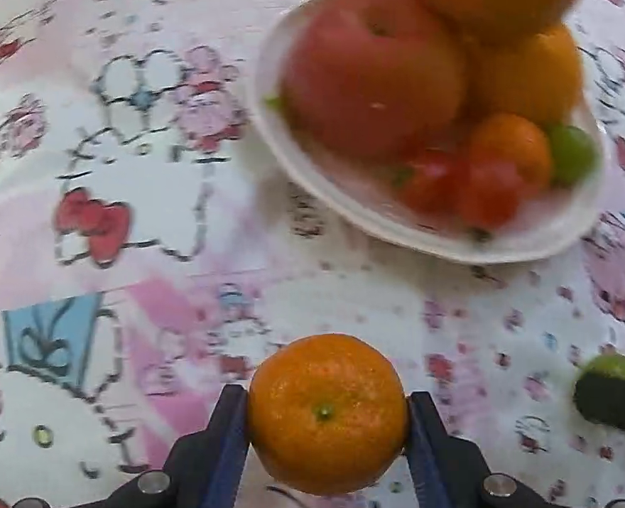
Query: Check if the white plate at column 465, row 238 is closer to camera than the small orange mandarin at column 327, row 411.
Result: Nope.
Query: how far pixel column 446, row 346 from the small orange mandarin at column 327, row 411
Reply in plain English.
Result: About 94 mm, straight-line.
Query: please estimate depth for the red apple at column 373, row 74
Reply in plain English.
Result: Around 161 mm.
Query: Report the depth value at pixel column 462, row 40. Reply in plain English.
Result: Pixel column 462, row 40 sits about 168 mm away.
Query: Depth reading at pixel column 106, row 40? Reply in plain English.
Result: Its depth is about 227 mm.
